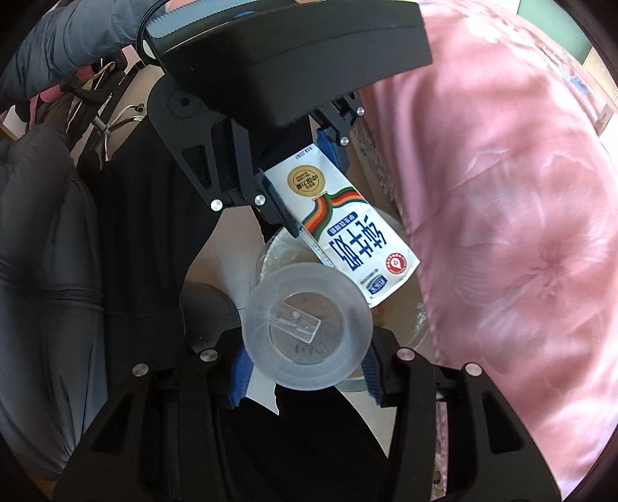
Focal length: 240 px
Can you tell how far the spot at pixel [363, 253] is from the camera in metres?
0.151 m.
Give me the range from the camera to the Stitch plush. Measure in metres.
No Stitch plush in this image.
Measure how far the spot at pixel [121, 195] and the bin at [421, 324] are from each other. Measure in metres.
0.356 m.
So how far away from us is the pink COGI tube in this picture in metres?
Not found.
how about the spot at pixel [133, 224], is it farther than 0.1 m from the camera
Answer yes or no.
Yes.
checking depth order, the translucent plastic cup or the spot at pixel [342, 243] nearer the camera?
The translucent plastic cup.
